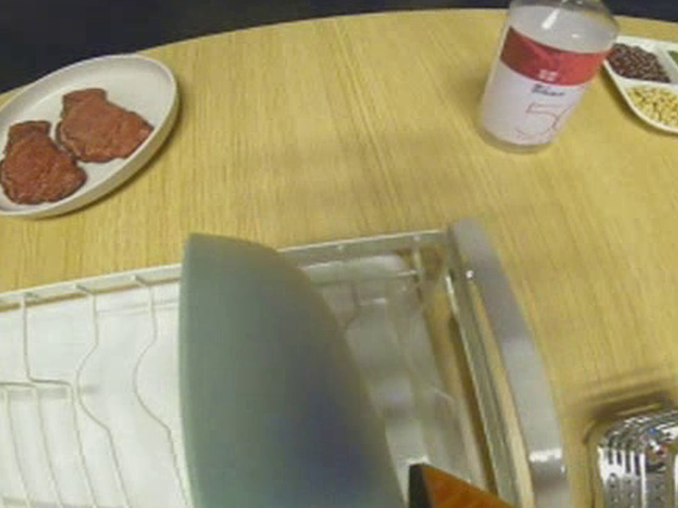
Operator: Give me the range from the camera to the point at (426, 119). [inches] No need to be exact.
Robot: 14 inches
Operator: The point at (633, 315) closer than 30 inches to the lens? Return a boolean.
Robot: true
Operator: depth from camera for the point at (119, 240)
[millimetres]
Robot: 325 millimetres
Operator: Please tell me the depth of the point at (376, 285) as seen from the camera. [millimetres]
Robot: 291 millimetres
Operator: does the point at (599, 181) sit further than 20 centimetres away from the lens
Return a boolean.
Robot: true
